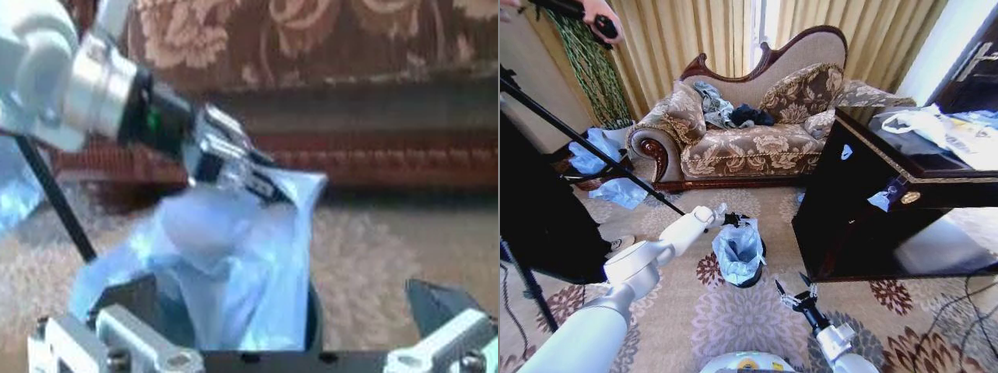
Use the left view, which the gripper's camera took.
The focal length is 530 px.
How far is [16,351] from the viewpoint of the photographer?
0.98 m

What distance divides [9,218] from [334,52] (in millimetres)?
951

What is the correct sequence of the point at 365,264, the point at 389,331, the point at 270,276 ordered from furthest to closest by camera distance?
the point at 365,264
the point at 389,331
the point at 270,276

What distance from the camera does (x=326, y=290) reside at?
38.52 inches

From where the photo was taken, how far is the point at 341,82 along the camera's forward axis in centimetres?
97.6

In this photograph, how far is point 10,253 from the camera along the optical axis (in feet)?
4.18

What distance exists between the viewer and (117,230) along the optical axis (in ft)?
4.18

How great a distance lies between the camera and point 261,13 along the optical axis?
39.09 inches

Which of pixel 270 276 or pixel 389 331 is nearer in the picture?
pixel 270 276

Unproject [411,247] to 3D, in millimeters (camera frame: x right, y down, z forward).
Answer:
(318, 87, 1047)

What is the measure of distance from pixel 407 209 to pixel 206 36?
1.683ft

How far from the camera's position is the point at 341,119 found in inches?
42.33

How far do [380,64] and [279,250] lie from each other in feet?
1.72

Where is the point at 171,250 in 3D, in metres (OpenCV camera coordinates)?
(-0.080, 0.048, 0.548)

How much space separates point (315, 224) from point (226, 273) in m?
0.65

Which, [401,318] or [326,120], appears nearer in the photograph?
[401,318]

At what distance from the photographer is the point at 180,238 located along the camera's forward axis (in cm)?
54.7

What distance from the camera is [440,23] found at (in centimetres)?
88.7

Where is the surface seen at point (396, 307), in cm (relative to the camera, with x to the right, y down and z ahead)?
(25.2, 15.2, 91.6)

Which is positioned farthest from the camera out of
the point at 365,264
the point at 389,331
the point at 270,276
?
the point at 365,264

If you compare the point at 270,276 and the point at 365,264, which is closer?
the point at 270,276

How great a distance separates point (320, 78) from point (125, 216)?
59.3 centimetres

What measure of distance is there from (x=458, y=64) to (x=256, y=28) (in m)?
0.37
